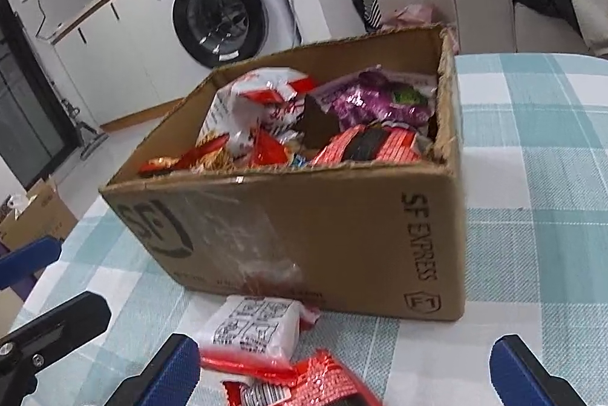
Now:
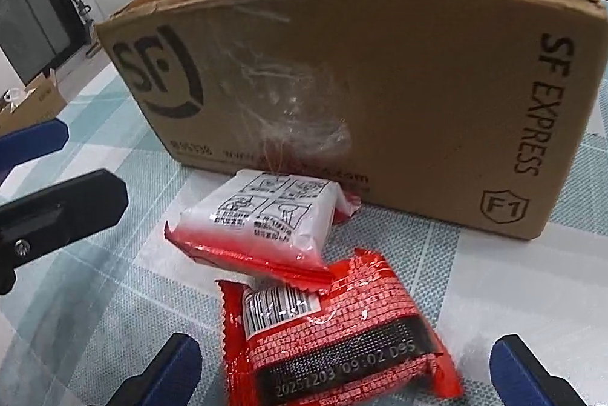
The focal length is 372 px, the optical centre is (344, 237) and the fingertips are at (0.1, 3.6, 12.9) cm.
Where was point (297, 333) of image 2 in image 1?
out of view
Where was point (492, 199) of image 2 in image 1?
[413, 299]
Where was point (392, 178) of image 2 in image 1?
[339, 292]
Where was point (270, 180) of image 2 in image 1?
[250, 305]
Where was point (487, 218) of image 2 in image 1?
[415, 311]
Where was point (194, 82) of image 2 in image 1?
[183, 235]
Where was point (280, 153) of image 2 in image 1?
[256, 281]
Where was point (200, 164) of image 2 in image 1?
[199, 288]
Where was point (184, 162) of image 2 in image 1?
[186, 286]
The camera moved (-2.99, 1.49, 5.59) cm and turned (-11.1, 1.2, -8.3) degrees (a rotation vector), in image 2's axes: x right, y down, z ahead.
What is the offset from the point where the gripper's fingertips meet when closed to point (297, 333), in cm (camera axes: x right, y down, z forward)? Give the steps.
Same point in image 1: out of view, so can't triangulate
Depth by eye ≈ 11.8 cm
Right of the camera = (x − centre x) × depth ÷ focal length = (297 − 344) × 11.8 ÷ 372 = -1.5 cm
Down from the camera = (y − centre y) × depth ÷ focal length = (333 − 237) × 11.8 ÷ 372 = 3.0 cm
Offset = (right, down, depth) − fingertips = (-1.5, 3.0, 11.8) − (0.1, 3.6, 12.9) = (-1.6, -0.6, -1.1) cm
Between the fingers? yes
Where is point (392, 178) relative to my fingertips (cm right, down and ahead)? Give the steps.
Same point in image 1: (339, 292)
Lens distortion: small
Corrected for the turn = (339, 292) rotated by (11.1, -1.2, 8.3) degrees = (329, 218)
Parallax in x = 329 − 392 = -63 px
Pixels from centre = 329 − 344 = -15 px
Depth = (focal length × move right − pixels from centre × move ahead) ÷ parallax = (372 × (-2.99) − (-15) × 5.59) ÷ (-63) = (-1112.28 − (-83.85)) ÷ (-63) = -1028.43 ÷ (-63) = 16.3 cm
Right of the camera = (x − centre x) × depth ÷ focal length = (392 − 344) × 16.3 ÷ 372 = 2.1 cm
Down from the camera = (y − centre y) × depth ÷ focal length = (178 − 237) × 16.3 ÷ 372 = -2.6 cm
Offset = (right, down, depth) − fingertips = (2.1, -2.6, 16.3) − (0.1, 3.6, 12.9) = (2.0, -6.2, 3.4) cm
Between the fingers? no
